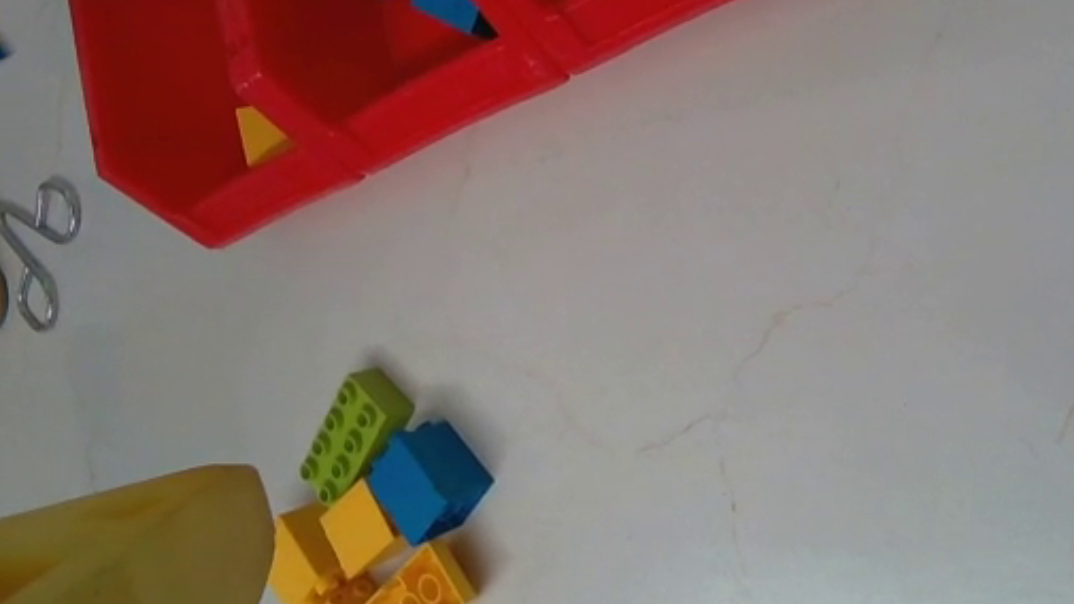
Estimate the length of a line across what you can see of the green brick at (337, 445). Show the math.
Actual size ≈ 6.5 cm
Edge pixels: (307, 481), (392, 383)
Apparent size = √((392 - 307)² + (481 - 383)²) = 130 px
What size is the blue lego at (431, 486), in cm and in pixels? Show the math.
Actual size ≈ 5.3 cm
Edge pixels: (392, 436), (462, 525)
Apparent size = √((462 - 392)² + (525 - 436)²) = 113 px
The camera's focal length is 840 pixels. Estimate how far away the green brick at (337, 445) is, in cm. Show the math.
Depth = focal length × actual size / apparent size = 840 × 6.5 / 130 = 42.0 cm
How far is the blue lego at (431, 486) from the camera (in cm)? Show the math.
Depth = focal length × actual size / apparent size = 840 × 5.3 / 113 = 39.4 cm
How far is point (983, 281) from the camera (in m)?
0.280
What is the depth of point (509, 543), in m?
0.377
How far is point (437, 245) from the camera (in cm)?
39.9
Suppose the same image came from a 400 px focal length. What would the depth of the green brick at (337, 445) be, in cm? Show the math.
Depth = focal length × actual size / apparent size = 400 × 6.5 / 130 = 20.0 cm
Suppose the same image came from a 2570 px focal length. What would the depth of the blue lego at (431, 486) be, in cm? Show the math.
Depth = focal length × actual size / apparent size = 2570 × 5.3 / 113 = 120.5 cm
